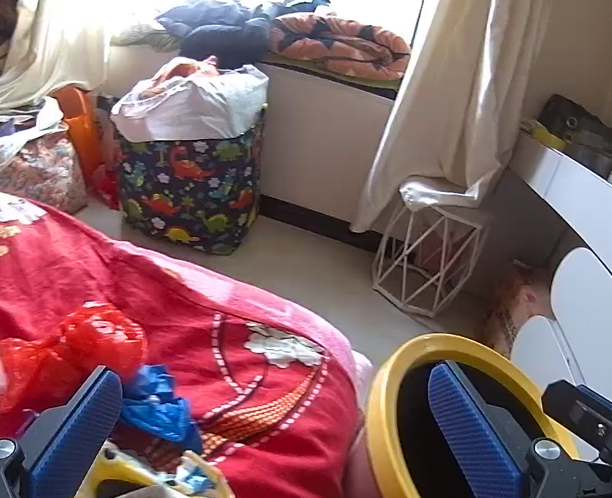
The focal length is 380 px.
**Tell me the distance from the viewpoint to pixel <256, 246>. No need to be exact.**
1.4 m

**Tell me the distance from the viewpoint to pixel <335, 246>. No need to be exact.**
1.6 m

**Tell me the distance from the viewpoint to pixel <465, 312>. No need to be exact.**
1.4 m

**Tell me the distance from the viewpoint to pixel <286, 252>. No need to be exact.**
1.4 m

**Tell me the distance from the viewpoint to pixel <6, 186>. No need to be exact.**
0.9 m

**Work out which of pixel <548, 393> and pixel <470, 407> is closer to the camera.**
pixel <470, 407>

